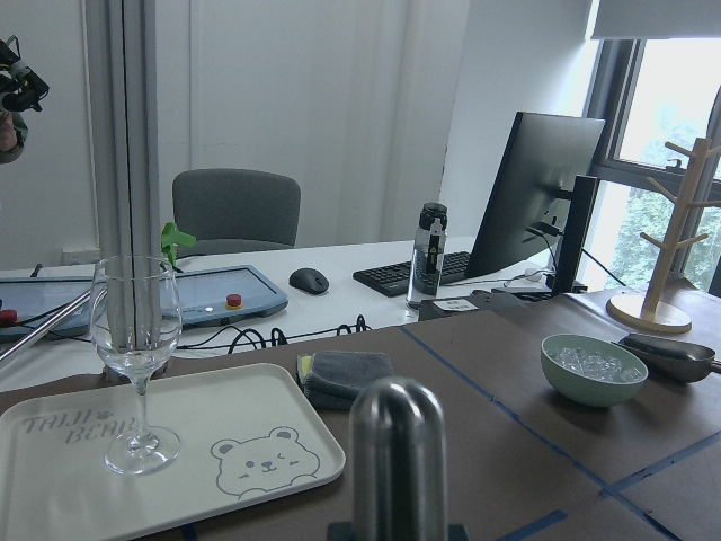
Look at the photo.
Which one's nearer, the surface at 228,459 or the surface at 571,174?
The surface at 228,459.
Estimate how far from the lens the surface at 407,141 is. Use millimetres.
Roughly 2565 mm.
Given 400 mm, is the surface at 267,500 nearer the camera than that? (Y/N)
N.
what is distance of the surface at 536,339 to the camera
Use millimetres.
Roughly 867 mm.
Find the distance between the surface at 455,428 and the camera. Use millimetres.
Roughly 612 mm.
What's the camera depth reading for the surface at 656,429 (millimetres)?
Roughly 654 mm.
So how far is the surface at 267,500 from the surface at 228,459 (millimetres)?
Roughly 72 mm.
